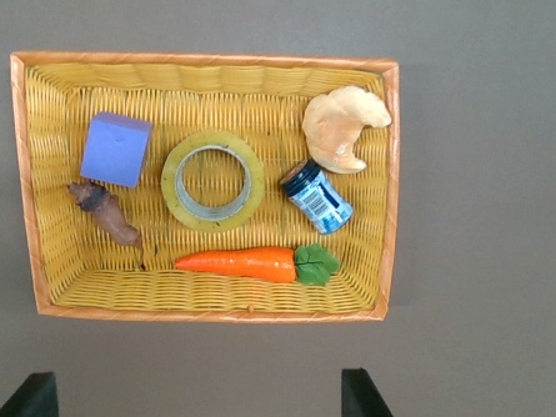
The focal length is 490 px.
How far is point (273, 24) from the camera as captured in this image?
0.540 m

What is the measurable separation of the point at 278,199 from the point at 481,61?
28.2 centimetres

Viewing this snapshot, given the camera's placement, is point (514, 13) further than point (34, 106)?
Yes

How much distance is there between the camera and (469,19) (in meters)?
0.562

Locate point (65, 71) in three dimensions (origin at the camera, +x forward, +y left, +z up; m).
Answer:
(0.481, 0.221, 0.142)

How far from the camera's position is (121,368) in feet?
1.976

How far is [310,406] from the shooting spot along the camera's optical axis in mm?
639

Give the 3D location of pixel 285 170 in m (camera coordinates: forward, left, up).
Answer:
(0.573, -0.008, 0.045)

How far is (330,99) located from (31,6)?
34.5cm

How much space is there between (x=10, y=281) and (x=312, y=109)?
1.368 ft

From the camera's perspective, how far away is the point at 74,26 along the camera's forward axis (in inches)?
20.34

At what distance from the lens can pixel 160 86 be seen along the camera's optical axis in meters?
0.523

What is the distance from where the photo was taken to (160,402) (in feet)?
2.024

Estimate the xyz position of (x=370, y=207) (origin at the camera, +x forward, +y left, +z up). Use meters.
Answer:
(0.558, -0.103, 0.001)

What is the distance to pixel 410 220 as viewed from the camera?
60.3 centimetres

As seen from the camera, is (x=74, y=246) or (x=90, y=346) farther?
(x=90, y=346)

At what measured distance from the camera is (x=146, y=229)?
1.862ft

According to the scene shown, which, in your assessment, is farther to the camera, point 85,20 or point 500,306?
point 500,306

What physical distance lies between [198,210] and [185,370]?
0.712 ft

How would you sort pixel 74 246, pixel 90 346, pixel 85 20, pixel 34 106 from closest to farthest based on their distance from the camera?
pixel 34 106 → pixel 85 20 → pixel 74 246 → pixel 90 346

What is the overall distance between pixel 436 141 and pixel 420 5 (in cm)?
15.5

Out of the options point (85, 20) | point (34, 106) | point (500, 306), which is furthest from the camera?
point (500, 306)

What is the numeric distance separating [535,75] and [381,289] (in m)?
0.306
